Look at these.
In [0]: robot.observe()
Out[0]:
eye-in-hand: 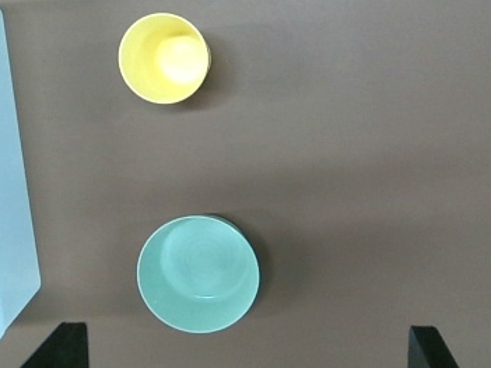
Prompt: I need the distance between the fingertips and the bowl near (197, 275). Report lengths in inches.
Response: around 17.2 inches

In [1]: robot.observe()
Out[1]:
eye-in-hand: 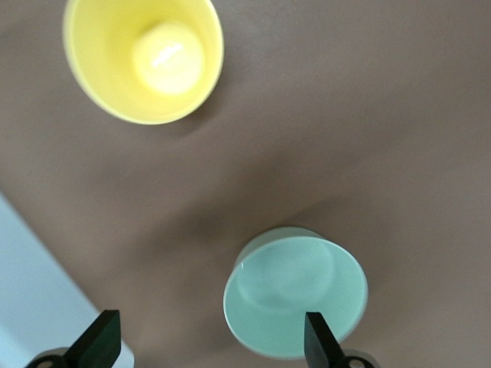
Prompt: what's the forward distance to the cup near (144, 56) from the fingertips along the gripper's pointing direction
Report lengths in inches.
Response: around 2.4 inches

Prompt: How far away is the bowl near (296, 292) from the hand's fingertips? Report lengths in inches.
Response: around 6.6 inches

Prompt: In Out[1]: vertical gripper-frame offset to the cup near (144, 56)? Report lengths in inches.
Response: 6.0 inches up

